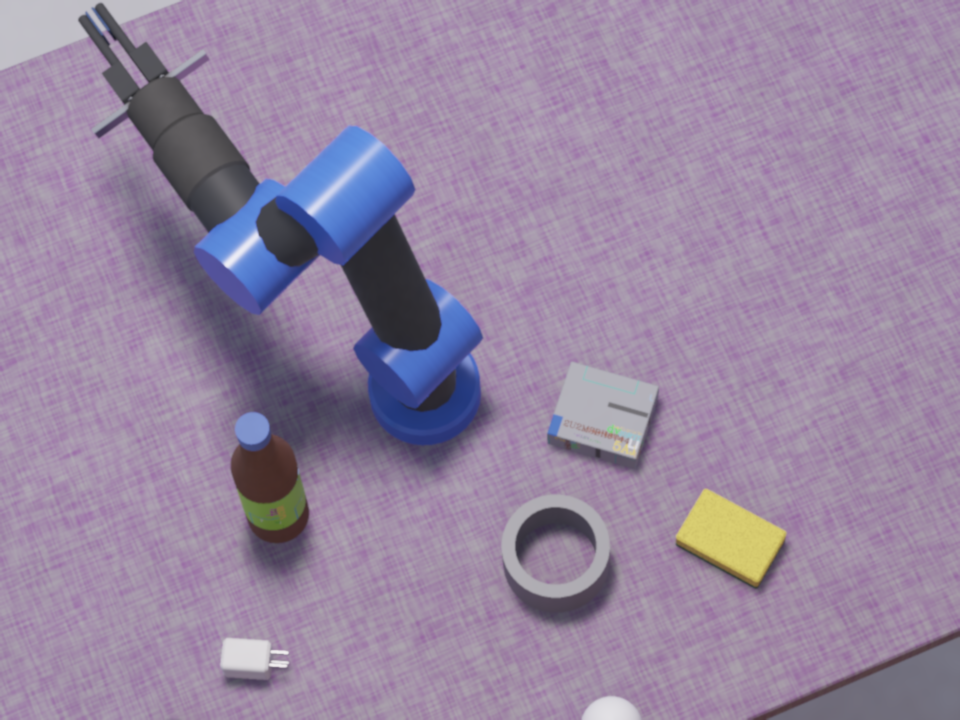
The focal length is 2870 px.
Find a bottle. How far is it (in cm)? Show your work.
Location: (268, 481)
Edges: (236, 487), (297, 467)
Size in the image = sqrt((297 - 236)**2 + (487 - 467)**2) = 64 px
Actual size ~ 5.9 cm
Distance from the camera = focal length * actual size / size in the image = 2870 * 5.9 / 64 = 264.6 cm
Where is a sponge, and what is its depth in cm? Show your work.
Location: (730, 538)
Edges: (688, 515), (772, 561)
Size in the image = sqrt((772 - 688)**2 + (561 - 515)**2) = 96 px
Actual size ~ 9.0 cm
Distance from the camera = focal length * actual size / size in the image = 2870 * 9.0 / 96 = 269.1 cm
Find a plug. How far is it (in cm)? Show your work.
Location: (249, 659)
Edges: (221, 657), (288, 661)
Size in the image = sqrt((288 - 221)**2 + (661 - 657)**2) = 67 px
Actual size ~ 6.3 cm
Distance from the camera = focal length * actual size / size in the image = 2870 * 6.3 / 67 = 269.9 cm
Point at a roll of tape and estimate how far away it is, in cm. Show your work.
Location: (555, 514)
Edges: (556, 495), (556, 612)
Size in the image = 612 - 495 = 117 px
Actual size ~ 10.9 cm
Distance from the camera = focal length * actual size / size in the image = 2870 * 10.9 / 117 = 267.4 cm
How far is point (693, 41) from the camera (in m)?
2.91
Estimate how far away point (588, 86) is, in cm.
289.8
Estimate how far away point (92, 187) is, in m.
2.88
